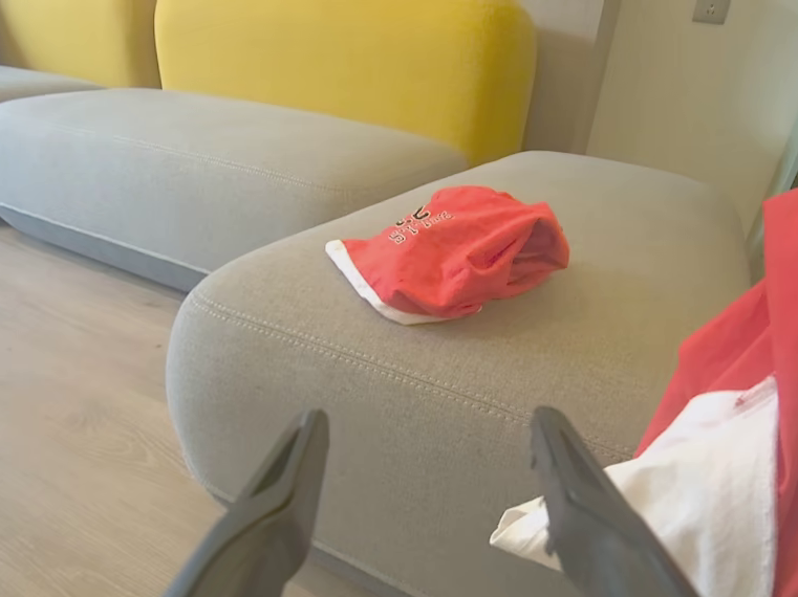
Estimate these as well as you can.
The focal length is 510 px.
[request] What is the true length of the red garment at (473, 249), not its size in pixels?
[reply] 6.7 inches
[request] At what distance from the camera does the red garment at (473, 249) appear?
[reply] 15.9 inches
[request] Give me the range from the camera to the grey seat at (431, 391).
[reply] 15.9 inches
